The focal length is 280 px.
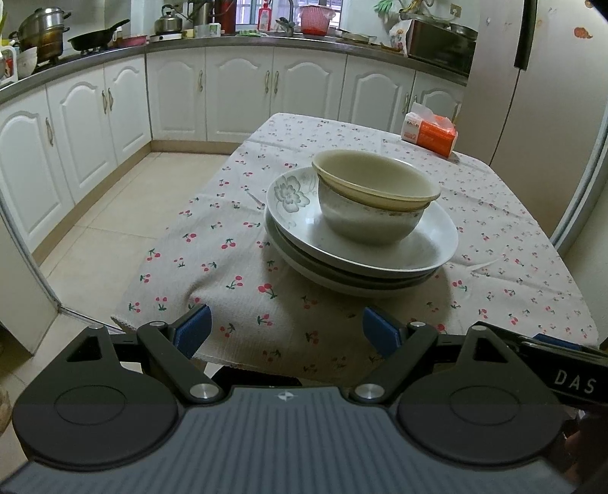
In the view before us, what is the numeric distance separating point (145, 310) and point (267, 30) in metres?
1.914

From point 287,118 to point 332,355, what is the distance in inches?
21.21

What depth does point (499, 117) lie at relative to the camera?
718 millimetres

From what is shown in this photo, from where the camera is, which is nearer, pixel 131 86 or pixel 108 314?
pixel 108 314

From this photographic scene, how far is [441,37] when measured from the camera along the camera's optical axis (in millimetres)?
1123

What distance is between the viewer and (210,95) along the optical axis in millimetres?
1348

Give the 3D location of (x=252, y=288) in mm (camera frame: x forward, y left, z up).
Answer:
(228, 32, -37)

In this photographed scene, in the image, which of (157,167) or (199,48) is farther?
(157,167)

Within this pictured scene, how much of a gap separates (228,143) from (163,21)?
94.0cm

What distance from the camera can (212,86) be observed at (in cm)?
131.5

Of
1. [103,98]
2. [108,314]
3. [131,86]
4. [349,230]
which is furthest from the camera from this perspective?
[131,86]

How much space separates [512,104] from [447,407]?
1.020 meters

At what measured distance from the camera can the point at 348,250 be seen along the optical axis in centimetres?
23.0

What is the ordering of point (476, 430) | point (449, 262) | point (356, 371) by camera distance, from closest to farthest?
point (476, 430) < point (356, 371) < point (449, 262)

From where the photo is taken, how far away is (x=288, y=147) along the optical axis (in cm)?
45.4

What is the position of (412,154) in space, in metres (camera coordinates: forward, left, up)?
(0.512, -0.240, 0.174)

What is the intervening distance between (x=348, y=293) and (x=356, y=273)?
2.3 centimetres

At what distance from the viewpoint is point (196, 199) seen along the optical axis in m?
0.311

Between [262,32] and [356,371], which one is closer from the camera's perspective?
[356,371]

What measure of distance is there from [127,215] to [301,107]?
1009mm

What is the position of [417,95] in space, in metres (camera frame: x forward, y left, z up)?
(1.268, -0.666, 0.778)

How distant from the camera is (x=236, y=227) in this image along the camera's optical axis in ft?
0.924

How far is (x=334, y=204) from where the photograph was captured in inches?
8.53
